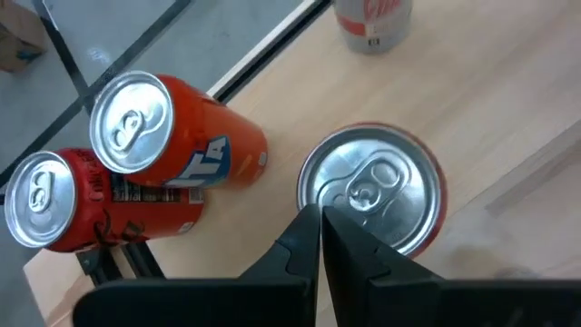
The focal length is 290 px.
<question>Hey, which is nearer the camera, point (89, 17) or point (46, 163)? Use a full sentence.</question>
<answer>Point (89, 17) and point (46, 163) differ in depth, and the closer of them is point (46, 163).</answer>
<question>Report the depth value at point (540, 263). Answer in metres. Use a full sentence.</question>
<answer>From the lens, point (540, 263) is about 0.232 m away.</answer>
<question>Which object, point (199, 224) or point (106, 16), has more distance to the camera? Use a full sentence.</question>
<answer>From the camera's viewpoint, the farther of point (199, 224) and point (106, 16) is point (106, 16).</answer>
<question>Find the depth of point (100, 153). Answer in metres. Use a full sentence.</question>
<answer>From the lens, point (100, 153) is about 0.155 m away.</answer>
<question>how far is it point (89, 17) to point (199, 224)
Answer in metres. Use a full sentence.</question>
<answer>Measured point to point, point (89, 17) and point (199, 224) are 1.882 m apart.</answer>
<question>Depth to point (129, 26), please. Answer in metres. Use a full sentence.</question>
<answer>Point (129, 26) is at a depth of 1.500 m.</answer>
